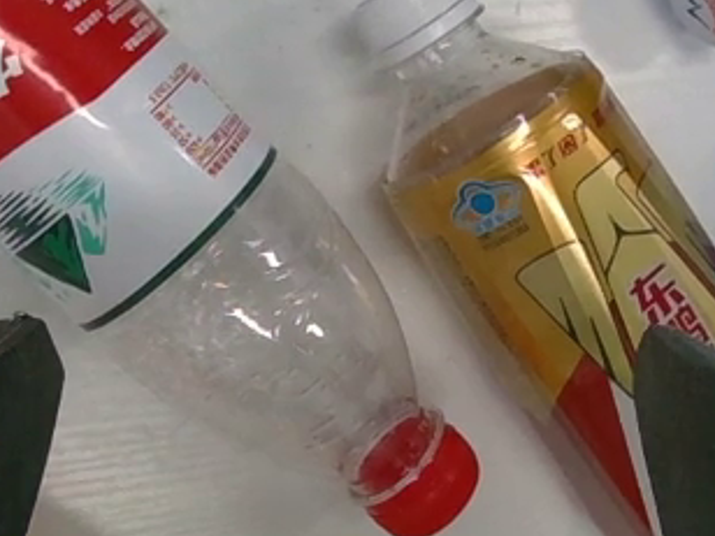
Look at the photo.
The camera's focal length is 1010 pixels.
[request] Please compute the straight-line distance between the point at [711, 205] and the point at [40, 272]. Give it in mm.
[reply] 224 mm
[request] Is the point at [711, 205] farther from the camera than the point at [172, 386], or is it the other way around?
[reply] the point at [711, 205]
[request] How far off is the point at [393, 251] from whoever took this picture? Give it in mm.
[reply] 299 mm
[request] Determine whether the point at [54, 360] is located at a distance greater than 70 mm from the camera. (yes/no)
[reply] yes
